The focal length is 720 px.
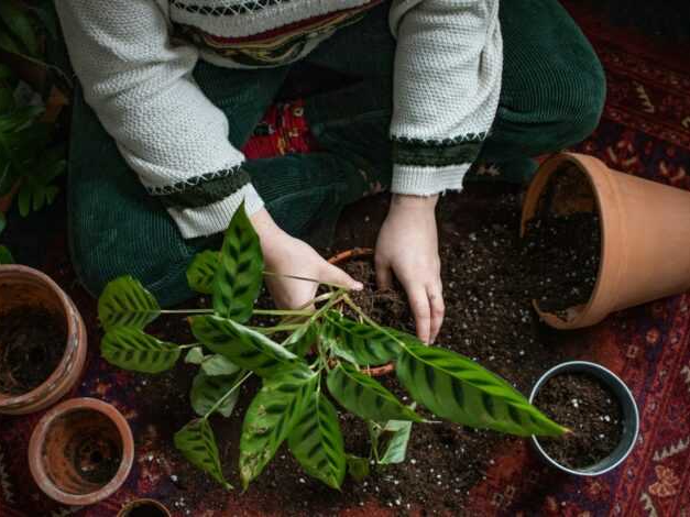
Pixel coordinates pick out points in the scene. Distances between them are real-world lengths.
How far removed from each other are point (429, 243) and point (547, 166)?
0.93 ft

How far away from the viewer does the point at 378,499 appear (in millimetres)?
1291

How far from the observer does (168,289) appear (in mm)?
1217

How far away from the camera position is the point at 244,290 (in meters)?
0.84

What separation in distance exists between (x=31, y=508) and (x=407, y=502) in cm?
68

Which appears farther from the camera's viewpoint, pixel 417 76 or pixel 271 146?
pixel 271 146

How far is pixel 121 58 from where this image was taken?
975 mm

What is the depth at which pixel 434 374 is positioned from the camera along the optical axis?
2.46 feet

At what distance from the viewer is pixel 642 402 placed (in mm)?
1350

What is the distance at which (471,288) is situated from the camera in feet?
4.37

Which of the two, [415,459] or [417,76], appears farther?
[415,459]

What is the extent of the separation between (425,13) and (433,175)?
0.24 metres

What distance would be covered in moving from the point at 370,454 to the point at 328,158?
521 millimetres

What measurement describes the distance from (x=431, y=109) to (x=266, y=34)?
10.4 inches

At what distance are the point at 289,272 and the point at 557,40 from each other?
0.58 metres

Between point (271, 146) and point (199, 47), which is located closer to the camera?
point (199, 47)

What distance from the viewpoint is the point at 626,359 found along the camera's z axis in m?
1.37

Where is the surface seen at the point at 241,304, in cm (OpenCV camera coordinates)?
(-12, 5, 84)

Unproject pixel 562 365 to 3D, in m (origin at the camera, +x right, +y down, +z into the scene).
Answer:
(0.37, 0.18, 1.24)

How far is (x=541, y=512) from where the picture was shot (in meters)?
1.29

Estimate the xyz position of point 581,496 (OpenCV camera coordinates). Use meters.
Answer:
(0.42, 0.43, 1.30)
